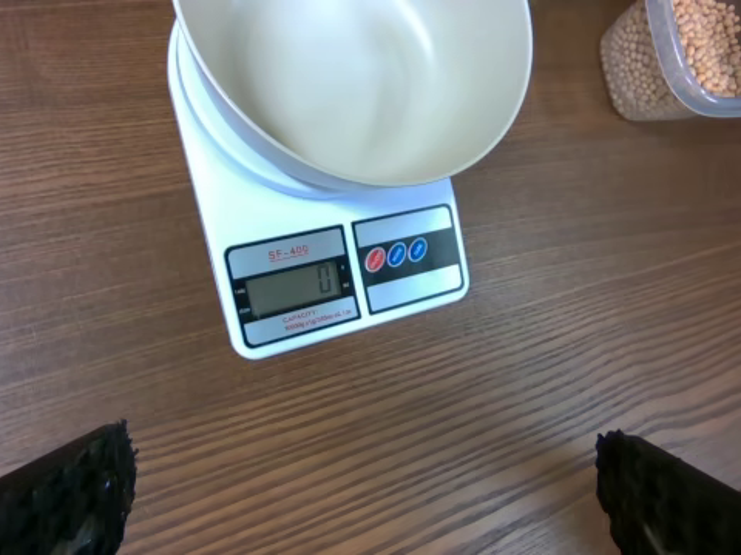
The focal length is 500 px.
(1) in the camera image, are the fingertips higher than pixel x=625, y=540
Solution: Yes.
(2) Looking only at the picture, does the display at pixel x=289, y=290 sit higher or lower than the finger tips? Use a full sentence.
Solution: The display at pixel x=289, y=290 is higher in the picture.
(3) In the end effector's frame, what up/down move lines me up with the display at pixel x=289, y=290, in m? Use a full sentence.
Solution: The up/down move of the end effector in its own frame that lines it up with the display at pixel x=289, y=290 is 0.055 m down.
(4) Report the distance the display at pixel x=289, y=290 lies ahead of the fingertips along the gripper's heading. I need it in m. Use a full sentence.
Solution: Along the gripper's pointing direction, the display at pixel x=289, y=290 lies ahead of the fingertips by 0.173 m.
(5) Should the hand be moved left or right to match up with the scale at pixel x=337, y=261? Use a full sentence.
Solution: The side of the gripper that the scale at pixel x=337, y=261 is on is the left.
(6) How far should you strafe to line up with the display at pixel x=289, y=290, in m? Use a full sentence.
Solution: Compared with the fingertips, the display at pixel x=289, y=290 sits off to the side by 0.048 m to the left.
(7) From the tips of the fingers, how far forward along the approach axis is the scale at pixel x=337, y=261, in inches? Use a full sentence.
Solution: Counting only the direction the gripper points, the scale at pixel x=337, y=261 is ahead of the jaw tips by 7.5 in.
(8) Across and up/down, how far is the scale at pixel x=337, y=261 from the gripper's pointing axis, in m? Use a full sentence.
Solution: Aligning the claw with the scale at pixel x=337, y=261 in the tool frame takes 0.023 m to the left and 0.045 m down.
